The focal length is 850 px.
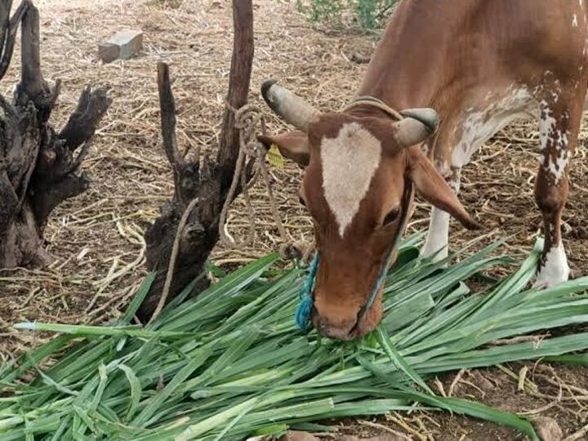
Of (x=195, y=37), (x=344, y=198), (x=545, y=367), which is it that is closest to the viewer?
(x=344, y=198)

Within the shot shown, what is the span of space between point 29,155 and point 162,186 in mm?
1262

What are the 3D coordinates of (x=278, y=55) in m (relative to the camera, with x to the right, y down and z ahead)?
(-0.13, -1.41, 7.29)

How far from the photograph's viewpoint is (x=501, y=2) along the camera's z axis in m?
3.49

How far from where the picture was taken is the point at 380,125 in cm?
270

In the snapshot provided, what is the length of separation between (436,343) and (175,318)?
959mm

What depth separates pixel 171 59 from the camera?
7180 millimetres

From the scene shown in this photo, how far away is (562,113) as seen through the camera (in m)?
3.61

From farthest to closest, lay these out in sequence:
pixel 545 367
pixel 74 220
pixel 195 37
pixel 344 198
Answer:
1. pixel 195 37
2. pixel 74 220
3. pixel 545 367
4. pixel 344 198

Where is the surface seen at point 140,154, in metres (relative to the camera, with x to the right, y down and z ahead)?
(-0.94, -0.40, 5.24)

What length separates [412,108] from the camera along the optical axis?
3.13m

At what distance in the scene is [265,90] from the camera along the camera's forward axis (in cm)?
289

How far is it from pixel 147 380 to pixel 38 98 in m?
1.54

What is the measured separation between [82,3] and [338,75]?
11.9 ft

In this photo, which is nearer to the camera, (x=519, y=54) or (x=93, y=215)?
(x=519, y=54)

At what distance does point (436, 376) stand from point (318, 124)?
0.99 metres

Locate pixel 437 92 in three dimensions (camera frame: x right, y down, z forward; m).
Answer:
(0.56, -0.50, 3.36)

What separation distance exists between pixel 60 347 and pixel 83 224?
1386 mm

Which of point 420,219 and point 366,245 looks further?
point 420,219

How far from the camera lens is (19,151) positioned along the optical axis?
3.58 m

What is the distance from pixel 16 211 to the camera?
3.65 metres

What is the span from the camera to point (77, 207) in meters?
4.52

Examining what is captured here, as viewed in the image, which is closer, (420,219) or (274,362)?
(274,362)
